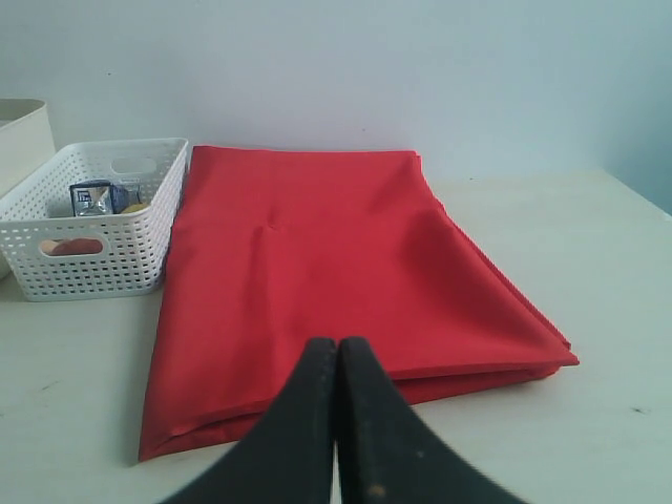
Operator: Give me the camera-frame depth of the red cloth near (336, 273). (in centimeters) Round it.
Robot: Somewhere near 50 centimeters.
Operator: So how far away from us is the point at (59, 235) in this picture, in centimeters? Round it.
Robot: Depth: 44 centimeters.
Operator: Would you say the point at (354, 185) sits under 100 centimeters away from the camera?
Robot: yes
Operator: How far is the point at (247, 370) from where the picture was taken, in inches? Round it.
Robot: The point at (247, 370) sits about 15 inches away.
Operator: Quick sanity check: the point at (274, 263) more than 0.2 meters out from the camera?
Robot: yes
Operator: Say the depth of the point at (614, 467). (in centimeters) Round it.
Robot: Maybe 32 centimeters.
